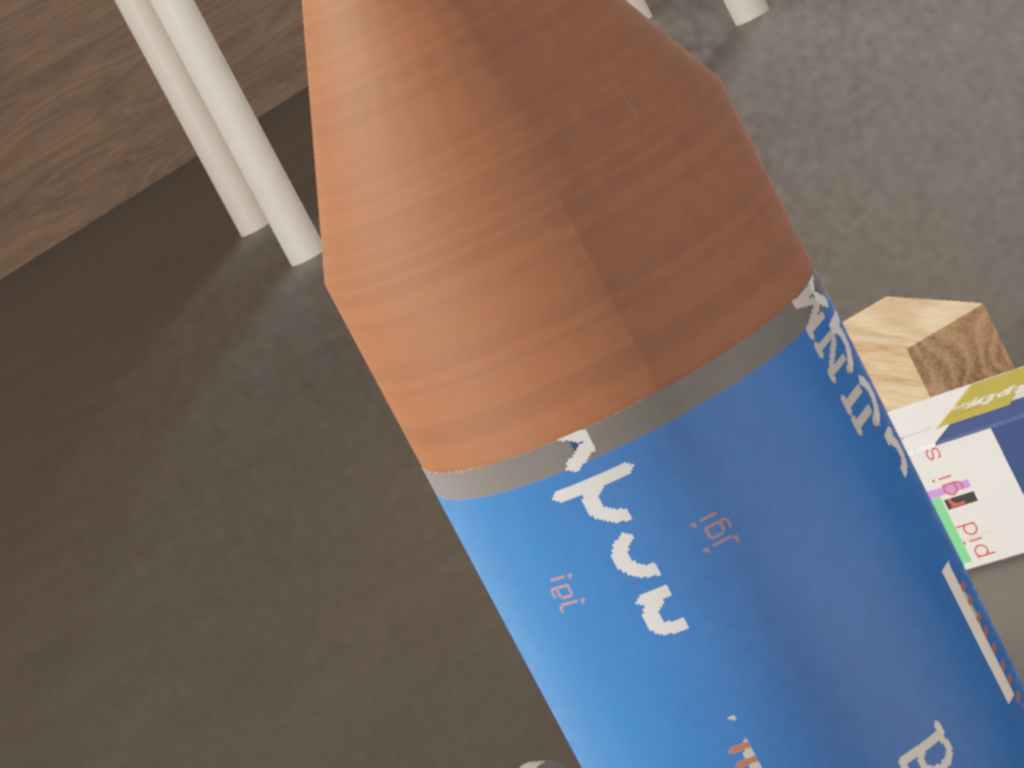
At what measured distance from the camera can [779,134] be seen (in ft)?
5.495

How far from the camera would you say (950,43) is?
1.679m

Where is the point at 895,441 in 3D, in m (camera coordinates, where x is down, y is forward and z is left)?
(0.010, 0.514, -0.066)

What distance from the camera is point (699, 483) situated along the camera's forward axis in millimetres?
485

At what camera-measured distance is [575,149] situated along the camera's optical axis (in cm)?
47.8

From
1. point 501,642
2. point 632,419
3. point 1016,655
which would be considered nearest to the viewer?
point 632,419

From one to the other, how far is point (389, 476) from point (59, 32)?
241.8cm

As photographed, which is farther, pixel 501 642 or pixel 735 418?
pixel 501 642

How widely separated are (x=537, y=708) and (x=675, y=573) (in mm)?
411

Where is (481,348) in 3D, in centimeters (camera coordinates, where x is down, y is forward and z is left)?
(-0.6, 48.4, 0.5)

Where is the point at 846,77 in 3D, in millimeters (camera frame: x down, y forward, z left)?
(-179, 1750, -195)

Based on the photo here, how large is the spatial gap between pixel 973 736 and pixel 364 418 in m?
0.990

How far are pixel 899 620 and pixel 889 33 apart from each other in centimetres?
136.5

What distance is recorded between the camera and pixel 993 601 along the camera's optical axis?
0.786m

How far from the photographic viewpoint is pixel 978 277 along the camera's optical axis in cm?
112.9

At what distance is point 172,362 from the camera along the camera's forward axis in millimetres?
2034

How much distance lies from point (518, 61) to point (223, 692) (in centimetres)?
65.0

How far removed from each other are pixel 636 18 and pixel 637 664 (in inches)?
4.23

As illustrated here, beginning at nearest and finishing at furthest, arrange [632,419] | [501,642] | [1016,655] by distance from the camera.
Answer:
[632,419] < [1016,655] < [501,642]

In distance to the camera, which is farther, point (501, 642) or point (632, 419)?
point (501, 642)

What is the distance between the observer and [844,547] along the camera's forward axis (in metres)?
0.494

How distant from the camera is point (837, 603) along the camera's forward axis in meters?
0.493
